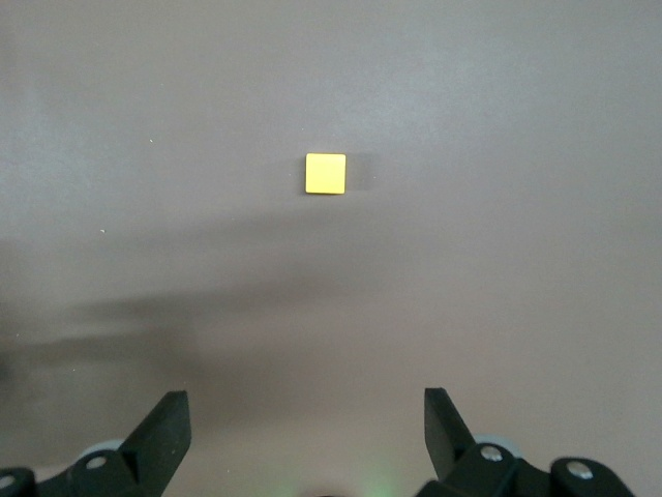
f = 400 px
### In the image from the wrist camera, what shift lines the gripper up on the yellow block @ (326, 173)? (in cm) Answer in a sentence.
The move is 0.5 cm right and 11.7 cm up.

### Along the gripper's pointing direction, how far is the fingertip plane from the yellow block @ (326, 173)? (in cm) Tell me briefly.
37.0 cm ahead.

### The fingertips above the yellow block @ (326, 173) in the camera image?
No.

